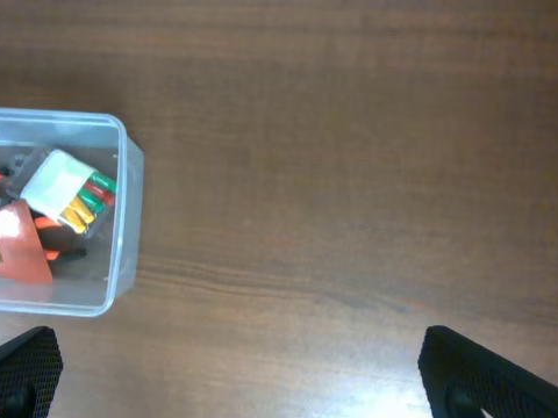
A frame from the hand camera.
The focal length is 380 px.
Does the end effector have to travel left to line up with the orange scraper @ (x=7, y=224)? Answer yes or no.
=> yes
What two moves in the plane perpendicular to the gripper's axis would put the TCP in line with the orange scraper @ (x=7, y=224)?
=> left 252 mm, then down 116 mm
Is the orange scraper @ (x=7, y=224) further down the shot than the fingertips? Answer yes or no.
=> no
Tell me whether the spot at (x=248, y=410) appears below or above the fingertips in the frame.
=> below
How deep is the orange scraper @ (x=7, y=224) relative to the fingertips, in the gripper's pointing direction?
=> 293 mm
